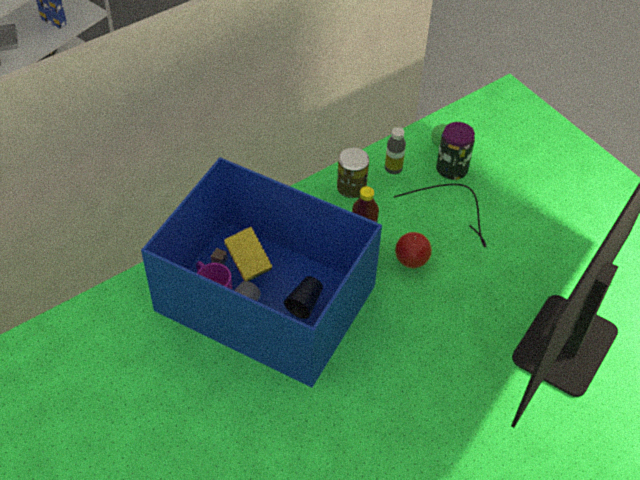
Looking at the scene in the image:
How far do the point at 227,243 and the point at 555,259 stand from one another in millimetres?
768

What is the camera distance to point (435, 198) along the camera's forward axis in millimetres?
2238

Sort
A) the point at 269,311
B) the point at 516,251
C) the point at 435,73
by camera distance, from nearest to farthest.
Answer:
the point at 269,311
the point at 516,251
the point at 435,73

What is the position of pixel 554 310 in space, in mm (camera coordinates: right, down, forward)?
(524, 158, 2025)

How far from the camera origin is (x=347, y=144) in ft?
9.614

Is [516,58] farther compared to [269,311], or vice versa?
[516,58]

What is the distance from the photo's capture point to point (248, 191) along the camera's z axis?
2037 mm

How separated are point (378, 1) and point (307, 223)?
853mm

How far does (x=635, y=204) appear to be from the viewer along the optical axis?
68.67 inches

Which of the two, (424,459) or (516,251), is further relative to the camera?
(516,251)

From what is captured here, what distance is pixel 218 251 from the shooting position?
2.081 m

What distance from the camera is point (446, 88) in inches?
143.07

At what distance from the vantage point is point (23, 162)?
215.7cm

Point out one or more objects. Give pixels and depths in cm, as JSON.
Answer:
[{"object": "can", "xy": [352, 172], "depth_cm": 215.4}]

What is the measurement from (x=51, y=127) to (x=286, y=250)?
62.6cm

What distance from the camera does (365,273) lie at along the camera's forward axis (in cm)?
193.1

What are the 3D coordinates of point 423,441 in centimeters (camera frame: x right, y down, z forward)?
(20.9, 40.7, 183.0)

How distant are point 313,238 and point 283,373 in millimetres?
318
